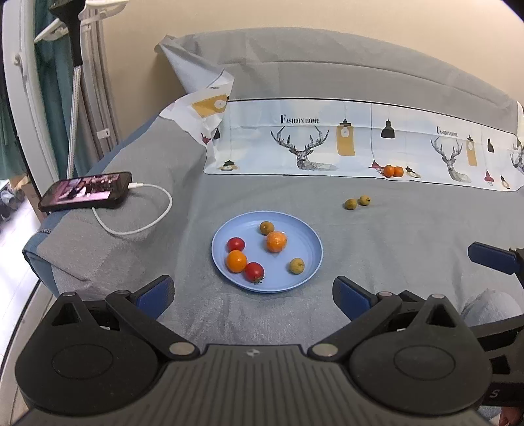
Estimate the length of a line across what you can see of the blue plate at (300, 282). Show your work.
Real size ≈ 19.7 cm
Edge pixels: (210, 251), (323, 251)
Apparent size = 323 − 210 = 113 px
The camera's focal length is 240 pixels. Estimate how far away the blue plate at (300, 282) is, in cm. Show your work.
Depth = focal length × real size ÷ apparent size = 240 × 19.7 ÷ 113 = 41.8 cm
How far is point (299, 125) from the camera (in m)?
0.733
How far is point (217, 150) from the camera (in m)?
0.763
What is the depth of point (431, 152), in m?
0.717
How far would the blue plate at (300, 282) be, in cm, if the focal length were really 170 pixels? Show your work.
Depth = focal length × real size ÷ apparent size = 170 × 19.7 ÷ 113 = 29.6 cm
